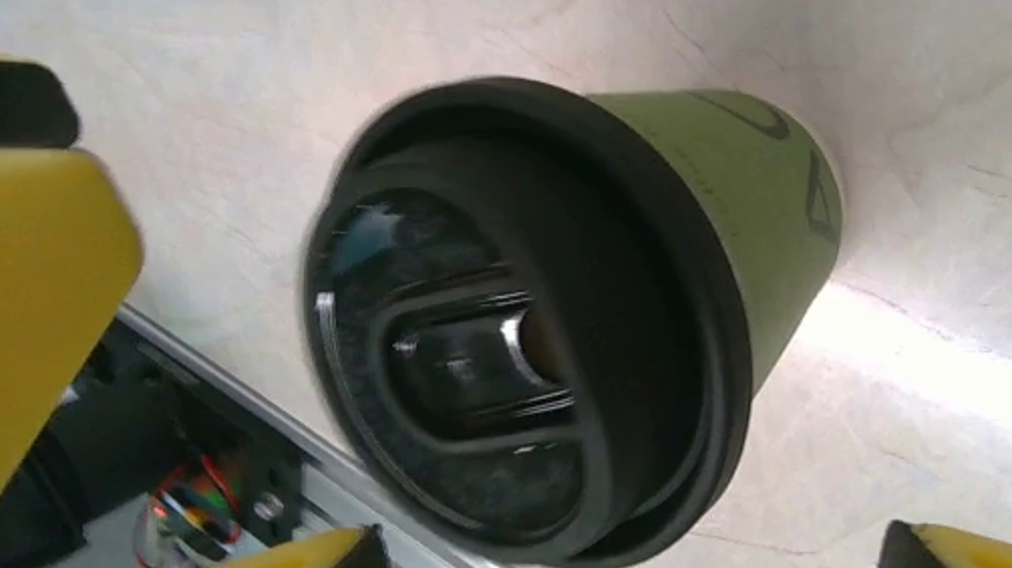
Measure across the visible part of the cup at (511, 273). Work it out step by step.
Real span ≈ 7.4 cm
Endpoints: (331, 185), (754, 392)
Span in pixels = √((754 - 331)² + (392 - 185)²) = 471 px
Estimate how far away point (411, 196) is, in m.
0.119
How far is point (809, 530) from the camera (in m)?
0.247
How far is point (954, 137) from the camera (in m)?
0.191
